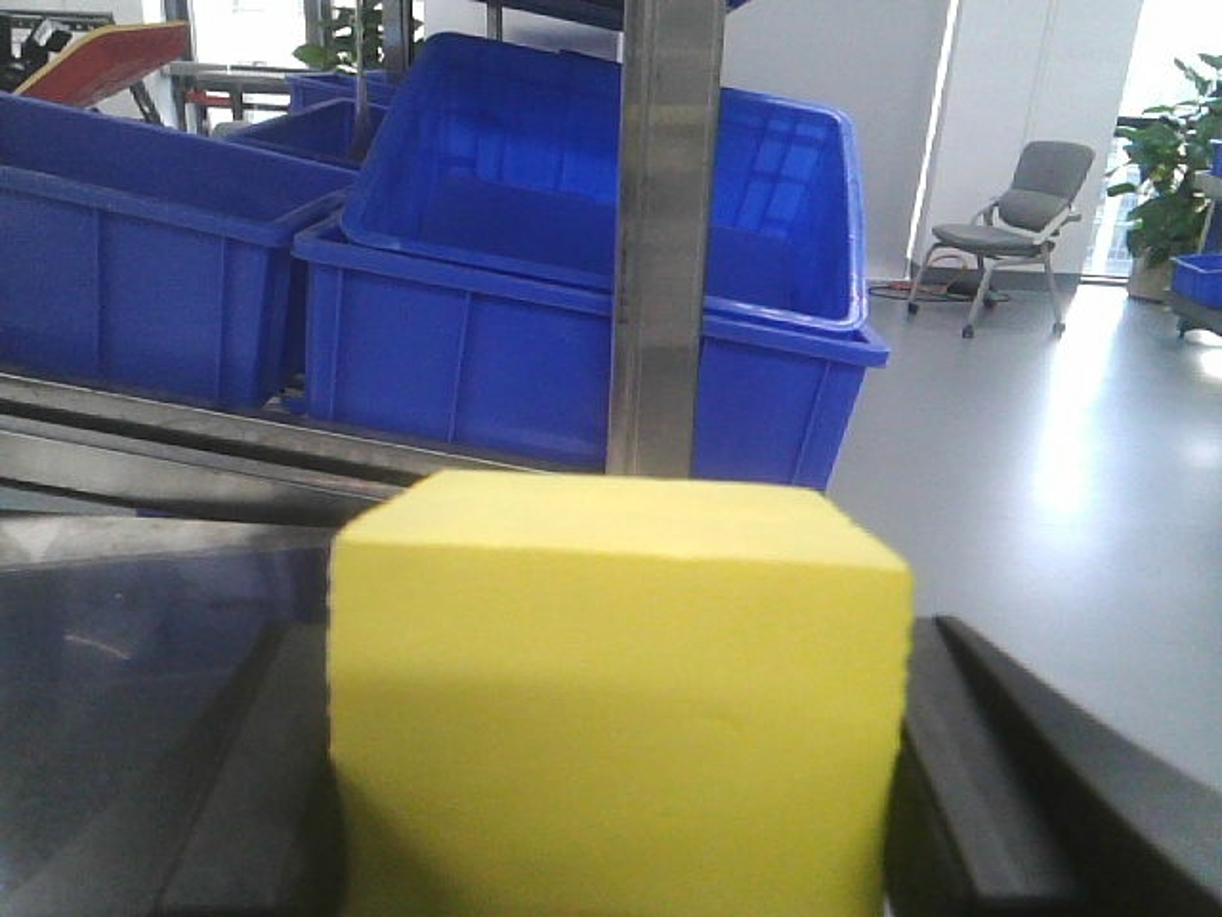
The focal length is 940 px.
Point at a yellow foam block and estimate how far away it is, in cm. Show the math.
Location: (617, 692)
Endpoints: (333, 694), (902, 694)
Apparent size = 902 - 333 = 569 px
Real size ~ 5.1 cm
Depth = focal length * real size / apparent size = 940 * 5.1 / 569 = 8.4 cm
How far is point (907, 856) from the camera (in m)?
0.085
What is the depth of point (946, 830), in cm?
7.8
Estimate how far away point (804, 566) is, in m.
0.082
